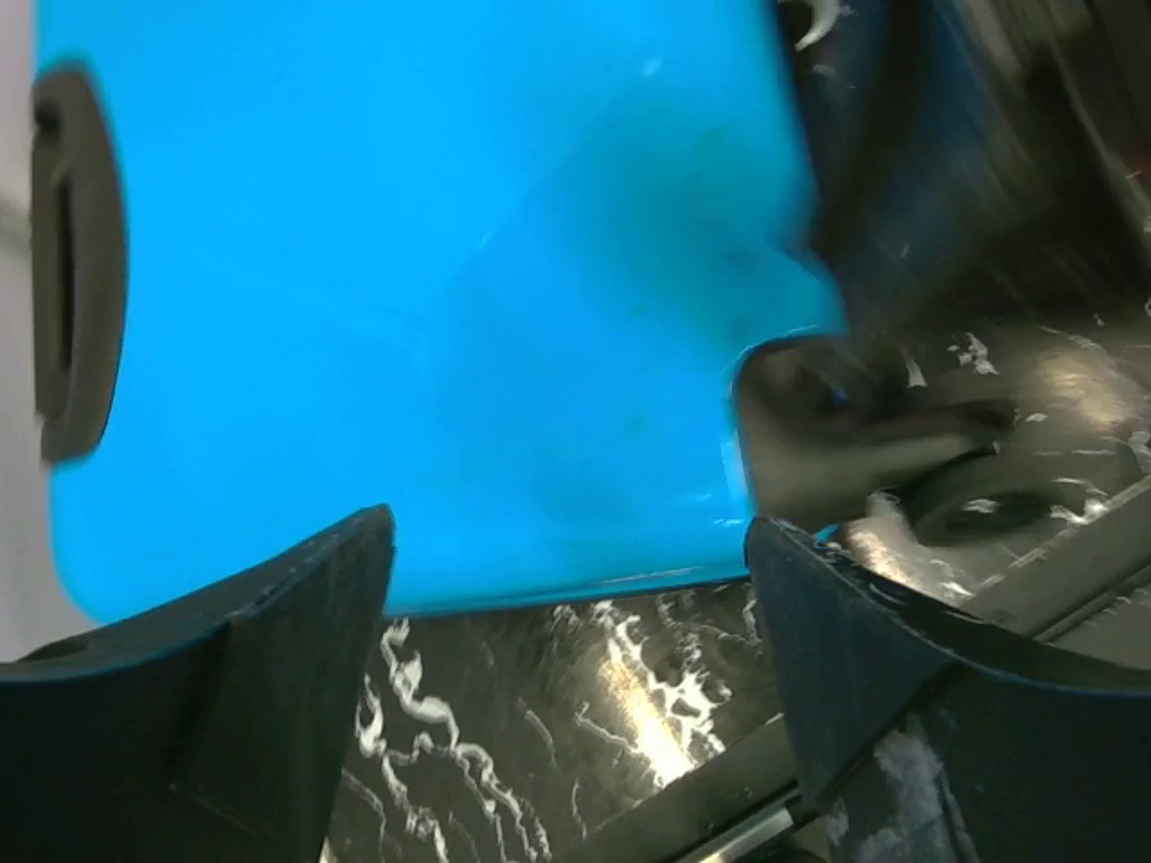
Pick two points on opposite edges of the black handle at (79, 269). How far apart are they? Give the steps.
True size ≈ 19.8 cm
Edge pixels: (75, 67), (84, 453)
Apparent size = √((84 − 75)² + (453 − 67)²) = 386 px
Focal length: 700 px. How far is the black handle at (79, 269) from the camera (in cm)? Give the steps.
Distance = focal length × true size / apparent size = 700 × 19.8 / 386 = 35.9 cm
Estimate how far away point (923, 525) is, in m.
0.43
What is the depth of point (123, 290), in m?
0.34
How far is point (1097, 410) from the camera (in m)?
0.42
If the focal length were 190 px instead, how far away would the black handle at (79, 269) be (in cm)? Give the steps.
Distance = focal length × true size / apparent size = 190 × 19.8 / 386 = 9.7 cm
